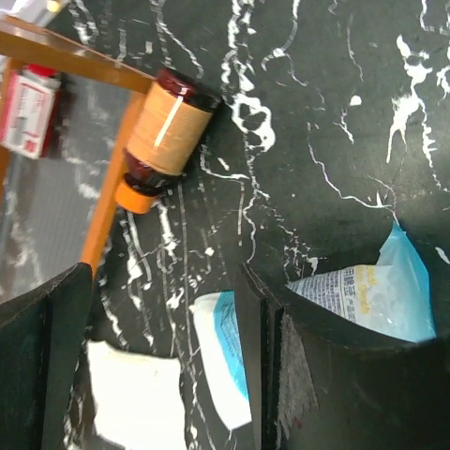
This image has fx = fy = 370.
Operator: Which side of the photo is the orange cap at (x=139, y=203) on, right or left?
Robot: left
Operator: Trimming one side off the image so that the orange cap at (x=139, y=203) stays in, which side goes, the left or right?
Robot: right
